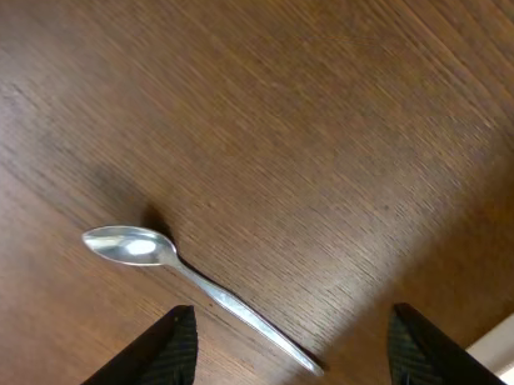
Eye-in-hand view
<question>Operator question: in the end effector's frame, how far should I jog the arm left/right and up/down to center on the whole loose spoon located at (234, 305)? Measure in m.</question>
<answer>The gripper should go 0.031 m to the left and 0.075 m down.</answer>
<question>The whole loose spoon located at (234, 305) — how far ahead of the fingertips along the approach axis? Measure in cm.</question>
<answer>Something like 8.8 cm.</answer>
